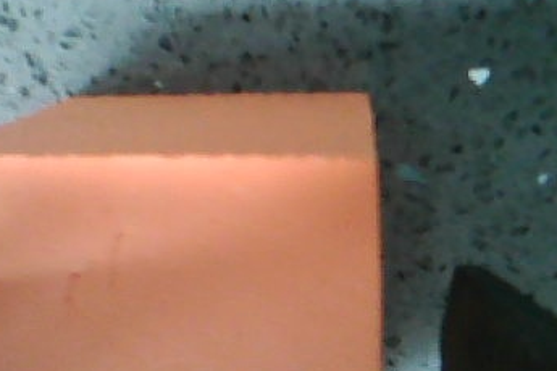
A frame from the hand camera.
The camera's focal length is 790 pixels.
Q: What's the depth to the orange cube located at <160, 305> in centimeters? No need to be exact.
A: 10 cm
